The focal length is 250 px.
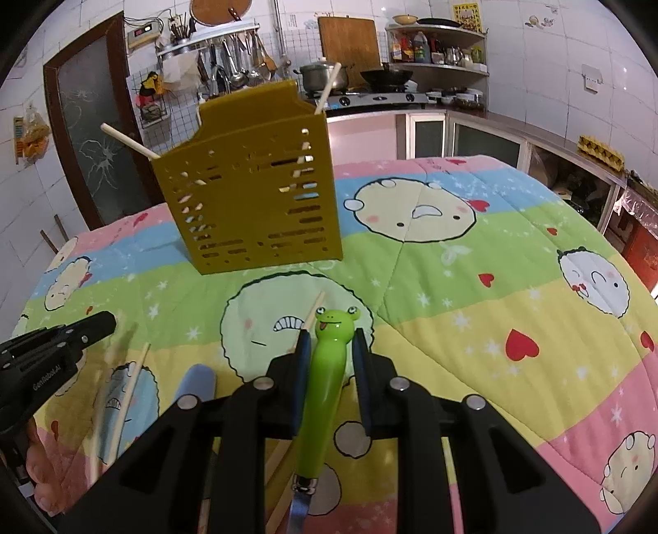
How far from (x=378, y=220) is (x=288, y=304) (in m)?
0.137

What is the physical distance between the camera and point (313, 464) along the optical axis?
91mm

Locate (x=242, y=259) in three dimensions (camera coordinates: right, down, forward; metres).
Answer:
(-0.083, -0.010, 0.233)

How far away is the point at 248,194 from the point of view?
19.2 cm

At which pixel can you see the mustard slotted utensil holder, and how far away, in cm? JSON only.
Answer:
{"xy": [255, 193], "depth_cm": 19.2}

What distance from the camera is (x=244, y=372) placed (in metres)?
0.154

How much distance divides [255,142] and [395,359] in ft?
0.590

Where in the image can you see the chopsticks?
[126, 397]

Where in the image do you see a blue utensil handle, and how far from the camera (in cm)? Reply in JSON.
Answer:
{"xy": [198, 382], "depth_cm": 14.1}

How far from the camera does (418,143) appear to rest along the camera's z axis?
1256 millimetres

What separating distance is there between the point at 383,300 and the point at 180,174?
19.4 cm

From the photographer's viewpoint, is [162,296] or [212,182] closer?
[212,182]

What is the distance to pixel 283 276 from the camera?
220 mm

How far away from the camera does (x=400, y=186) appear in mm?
311

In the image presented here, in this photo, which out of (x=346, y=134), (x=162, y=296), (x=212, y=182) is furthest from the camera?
(x=346, y=134)

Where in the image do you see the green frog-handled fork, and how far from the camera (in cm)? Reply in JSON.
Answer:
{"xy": [325, 386], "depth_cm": 10.1}

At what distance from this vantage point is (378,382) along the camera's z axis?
0.258ft

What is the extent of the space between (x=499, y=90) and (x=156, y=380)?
217.6 cm

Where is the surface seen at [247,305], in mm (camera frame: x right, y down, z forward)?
(-67, 29, 198)

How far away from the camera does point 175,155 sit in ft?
0.534

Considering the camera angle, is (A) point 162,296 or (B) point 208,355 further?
(A) point 162,296
